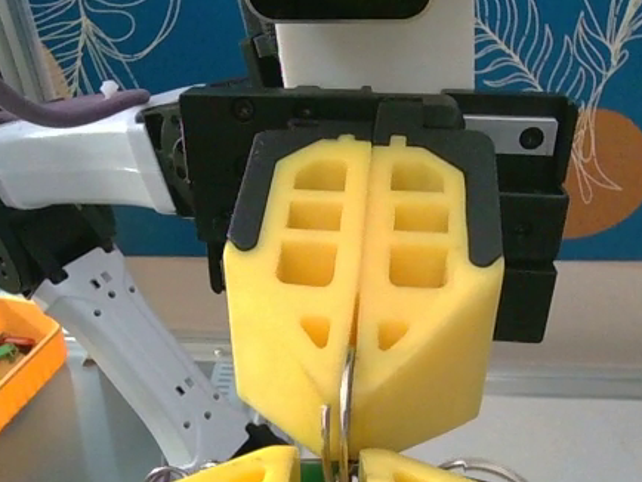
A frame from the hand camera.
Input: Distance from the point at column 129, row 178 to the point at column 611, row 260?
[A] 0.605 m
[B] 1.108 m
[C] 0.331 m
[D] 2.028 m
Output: [A]
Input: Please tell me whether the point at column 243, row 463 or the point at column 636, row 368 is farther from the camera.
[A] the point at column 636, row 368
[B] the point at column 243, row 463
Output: [A]
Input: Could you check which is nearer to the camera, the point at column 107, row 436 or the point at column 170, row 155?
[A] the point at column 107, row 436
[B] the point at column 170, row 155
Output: [B]
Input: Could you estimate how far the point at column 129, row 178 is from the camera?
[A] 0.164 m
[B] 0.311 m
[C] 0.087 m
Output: [B]
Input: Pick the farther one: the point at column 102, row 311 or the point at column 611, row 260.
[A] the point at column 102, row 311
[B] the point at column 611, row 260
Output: [B]
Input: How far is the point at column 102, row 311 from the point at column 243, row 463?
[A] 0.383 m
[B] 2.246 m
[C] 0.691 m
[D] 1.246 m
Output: [A]
